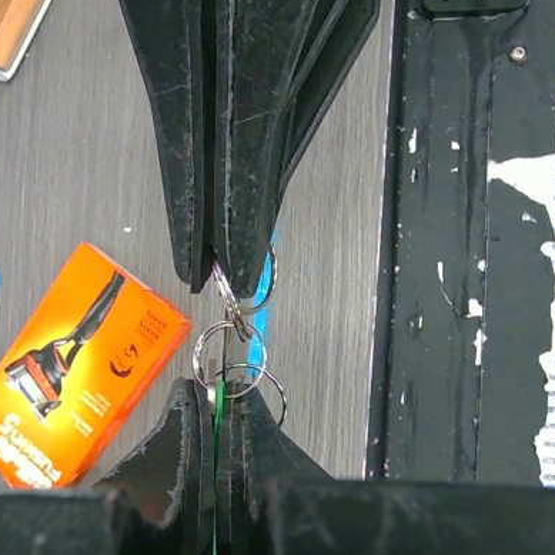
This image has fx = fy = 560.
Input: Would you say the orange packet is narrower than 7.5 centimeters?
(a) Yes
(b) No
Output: b
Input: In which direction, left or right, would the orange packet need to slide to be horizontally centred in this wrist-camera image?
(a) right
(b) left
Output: a
